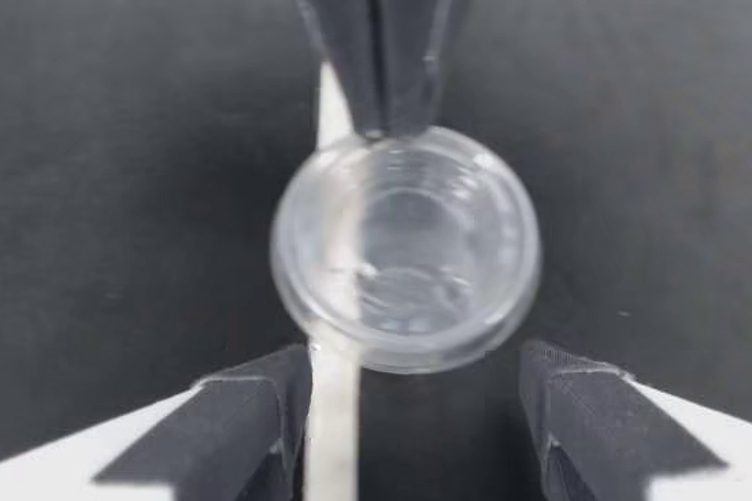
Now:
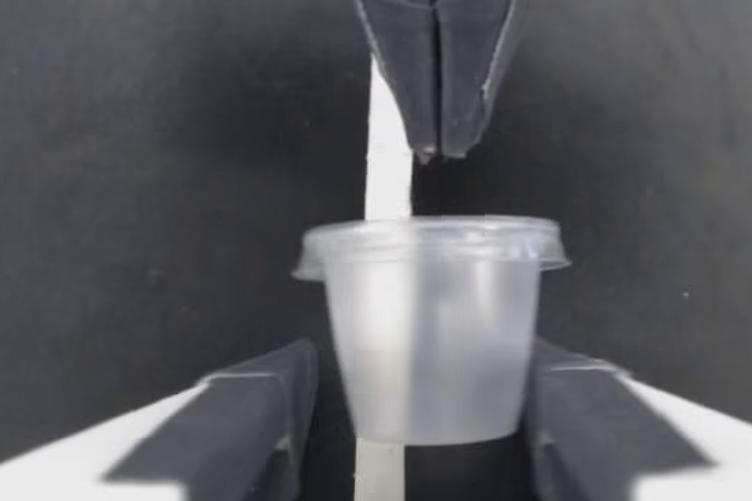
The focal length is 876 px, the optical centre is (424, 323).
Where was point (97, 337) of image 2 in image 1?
[56, 358]
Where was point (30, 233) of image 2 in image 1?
out of view
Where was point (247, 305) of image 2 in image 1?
[202, 326]
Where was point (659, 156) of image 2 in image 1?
[596, 181]
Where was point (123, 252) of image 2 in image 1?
[82, 276]
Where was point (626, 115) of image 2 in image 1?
[564, 143]
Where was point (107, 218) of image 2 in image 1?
[67, 244]
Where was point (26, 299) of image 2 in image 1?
out of view
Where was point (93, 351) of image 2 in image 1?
[52, 371]
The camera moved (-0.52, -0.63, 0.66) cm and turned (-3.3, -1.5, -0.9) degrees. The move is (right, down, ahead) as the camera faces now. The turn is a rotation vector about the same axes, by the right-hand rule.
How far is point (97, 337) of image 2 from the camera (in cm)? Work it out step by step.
Match in image 1: (56, 358)
Lens distortion: small
Without the rotation = (56, 358) rotated by (3.3, 1.5, 0.9) degrees = (83, 302)
Disparity in y = 302 - 337 = -35 px
Pixels from centre = 302 - 323 = -21 px
Depth = (focal length * move down - pixels from centre * move ahead) / disparity = (876 * (-0.63) - (-21) * 0.66) / (-35) = (-551.88 - (-13.86)) / (-35) = -538.02 / (-35) = 15.4 cm
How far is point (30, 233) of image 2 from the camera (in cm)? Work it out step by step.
Match in image 1: out of view, so can't triangulate
Depth ≈ 16.2 cm
